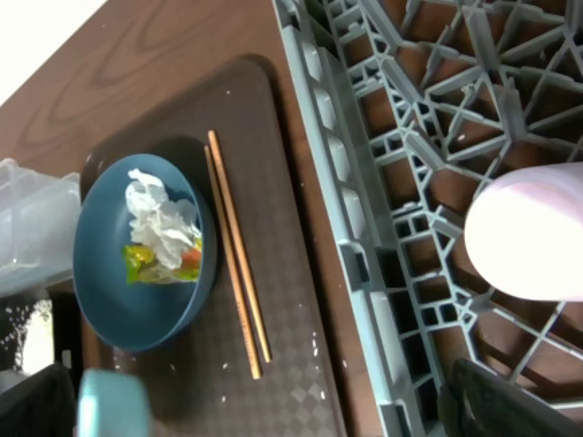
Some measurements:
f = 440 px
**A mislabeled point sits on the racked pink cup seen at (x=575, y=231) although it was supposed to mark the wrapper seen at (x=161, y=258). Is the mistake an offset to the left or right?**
Right.

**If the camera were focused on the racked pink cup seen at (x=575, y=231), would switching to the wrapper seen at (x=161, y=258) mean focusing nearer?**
No.

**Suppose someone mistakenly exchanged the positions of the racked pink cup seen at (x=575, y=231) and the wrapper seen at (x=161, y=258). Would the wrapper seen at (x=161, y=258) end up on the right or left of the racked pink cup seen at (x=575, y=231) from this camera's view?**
Right.

